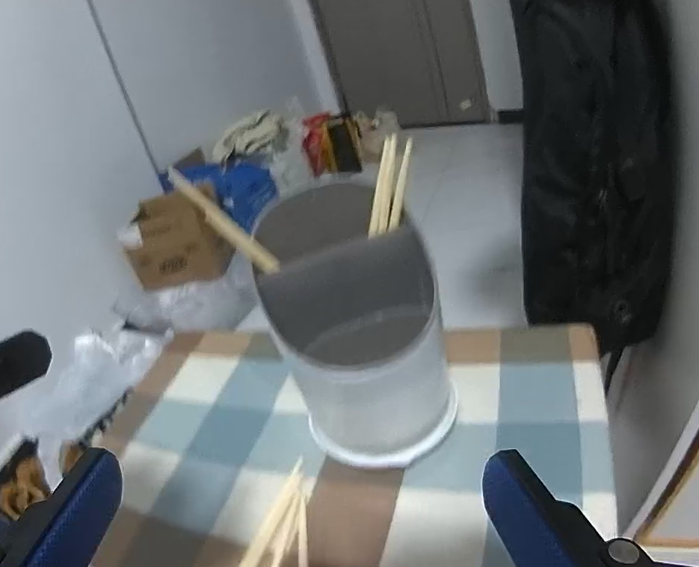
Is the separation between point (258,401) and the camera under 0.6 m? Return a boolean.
true
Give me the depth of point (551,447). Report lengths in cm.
28.4 cm
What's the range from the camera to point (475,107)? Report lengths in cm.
230.2 cm
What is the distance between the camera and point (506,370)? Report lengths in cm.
35.7 cm
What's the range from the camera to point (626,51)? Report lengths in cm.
30.0 cm
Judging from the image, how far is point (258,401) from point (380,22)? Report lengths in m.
2.354 m
